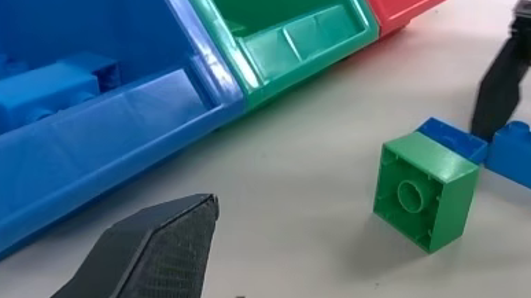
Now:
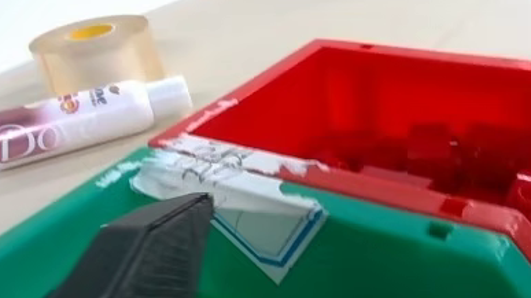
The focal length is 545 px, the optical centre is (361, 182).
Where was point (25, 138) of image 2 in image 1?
out of view
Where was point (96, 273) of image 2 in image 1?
on the gripper
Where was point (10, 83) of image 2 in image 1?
out of view
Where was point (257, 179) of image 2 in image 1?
out of view
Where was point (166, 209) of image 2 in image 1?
on the gripper
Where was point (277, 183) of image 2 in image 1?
out of view
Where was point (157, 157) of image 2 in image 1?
out of view
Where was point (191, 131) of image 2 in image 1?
out of view
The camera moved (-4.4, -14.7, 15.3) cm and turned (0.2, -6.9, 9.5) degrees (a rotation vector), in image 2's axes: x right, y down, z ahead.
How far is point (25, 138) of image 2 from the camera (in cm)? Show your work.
Match in image 1: out of view, so can't triangulate
Depth ≈ 36.1 cm
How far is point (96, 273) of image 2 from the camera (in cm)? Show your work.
Match in image 1: it moves with the camera, so can't triangulate
Depth ≈ 6.8 cm
